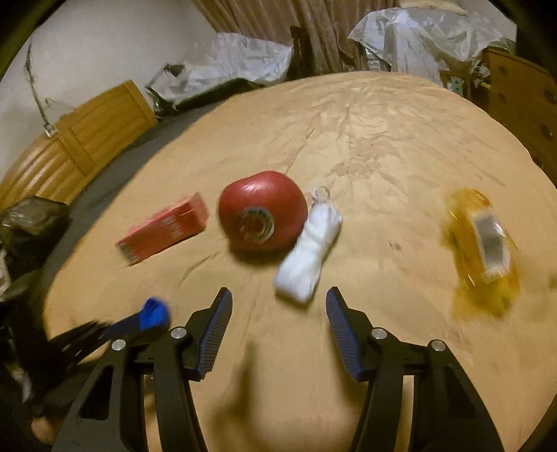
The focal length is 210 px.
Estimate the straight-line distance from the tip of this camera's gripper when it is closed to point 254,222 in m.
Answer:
0.057

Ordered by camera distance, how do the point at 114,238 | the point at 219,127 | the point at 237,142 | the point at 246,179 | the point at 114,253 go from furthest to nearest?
the point at 219,127
the point at 237,142
the point at 114,238
the point at 114,253
the point at 246,179

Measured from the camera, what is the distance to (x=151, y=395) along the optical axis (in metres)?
0.121

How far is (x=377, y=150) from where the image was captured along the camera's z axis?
0.269 meters

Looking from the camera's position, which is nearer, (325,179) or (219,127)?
(325,179)

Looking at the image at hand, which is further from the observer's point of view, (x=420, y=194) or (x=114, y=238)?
(x=114, y=238)

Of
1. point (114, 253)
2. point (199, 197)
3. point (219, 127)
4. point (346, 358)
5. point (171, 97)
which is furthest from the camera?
point (171, 97)

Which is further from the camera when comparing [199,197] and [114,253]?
[114,253]

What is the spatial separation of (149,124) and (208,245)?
5.508 ft

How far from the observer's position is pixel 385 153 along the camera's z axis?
10.15 inches

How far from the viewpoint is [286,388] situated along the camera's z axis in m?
0.115

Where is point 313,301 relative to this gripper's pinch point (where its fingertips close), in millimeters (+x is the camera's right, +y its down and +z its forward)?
(25, 12, 23)

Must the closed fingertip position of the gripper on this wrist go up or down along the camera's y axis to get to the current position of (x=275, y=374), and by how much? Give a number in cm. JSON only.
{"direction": "down", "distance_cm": 5.8}

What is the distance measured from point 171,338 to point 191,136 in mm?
723

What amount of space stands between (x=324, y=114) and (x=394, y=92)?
28.4cm

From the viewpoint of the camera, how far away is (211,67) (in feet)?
4.441

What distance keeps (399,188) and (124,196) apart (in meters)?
0.614

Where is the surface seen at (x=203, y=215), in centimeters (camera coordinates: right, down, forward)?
(-8.9, -2.5, 24.5)

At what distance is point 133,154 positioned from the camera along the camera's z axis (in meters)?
0.853

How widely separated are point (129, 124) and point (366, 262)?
1.739 m

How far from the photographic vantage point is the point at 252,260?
0.192 m

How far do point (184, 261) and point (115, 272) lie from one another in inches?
6.03

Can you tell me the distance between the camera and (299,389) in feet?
0.369

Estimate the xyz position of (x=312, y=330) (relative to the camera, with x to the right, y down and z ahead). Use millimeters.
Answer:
(24, 66, 138)

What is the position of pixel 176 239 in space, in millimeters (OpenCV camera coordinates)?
(-119, 4, 231)

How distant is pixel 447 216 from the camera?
0.159m

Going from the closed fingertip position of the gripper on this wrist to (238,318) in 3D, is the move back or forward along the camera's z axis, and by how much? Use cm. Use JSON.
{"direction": "forward", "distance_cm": 3.0}
